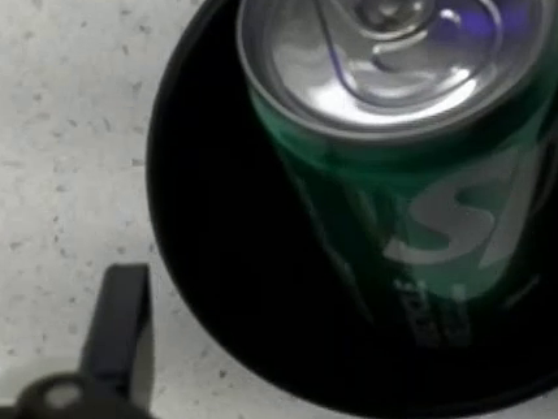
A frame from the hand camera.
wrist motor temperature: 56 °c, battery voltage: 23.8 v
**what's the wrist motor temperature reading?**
56 °c

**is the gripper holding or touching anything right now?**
nothing that i can see

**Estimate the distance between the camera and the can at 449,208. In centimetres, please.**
17.0

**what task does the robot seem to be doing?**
moving a drink can into or out of a black container

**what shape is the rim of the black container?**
round

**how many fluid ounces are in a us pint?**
there are 16 us fluid ounces in a us pint.

